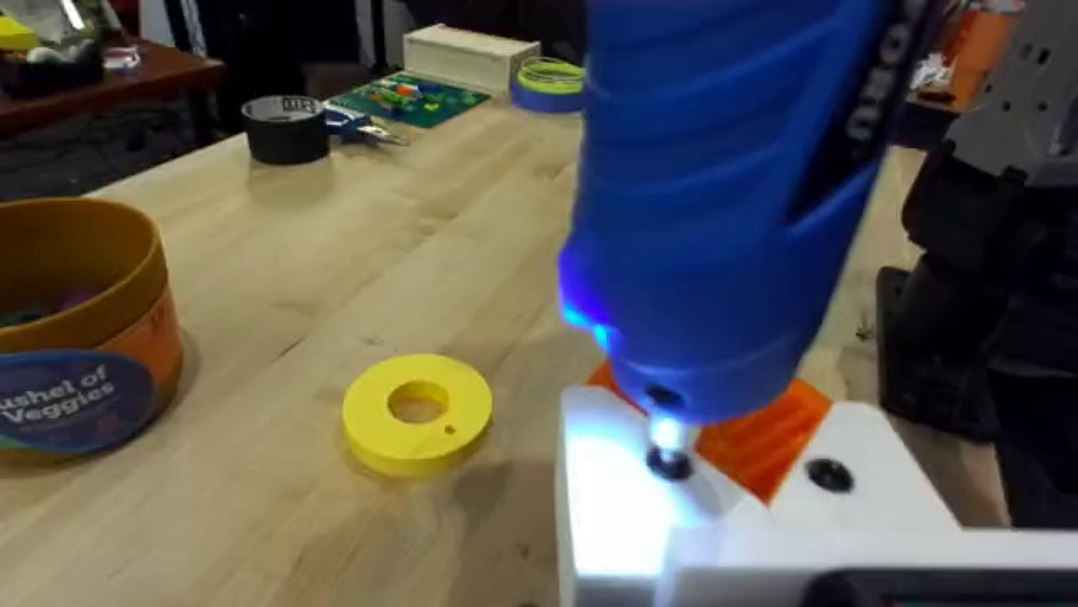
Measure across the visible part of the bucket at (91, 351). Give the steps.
True size ≈ 15.1 cm
Opposite edges: (90, 199), (90, 452)
Apparent size = 452 − 199 = 253 px
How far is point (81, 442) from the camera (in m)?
0.326
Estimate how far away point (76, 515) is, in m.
0.309
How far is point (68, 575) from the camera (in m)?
0.284
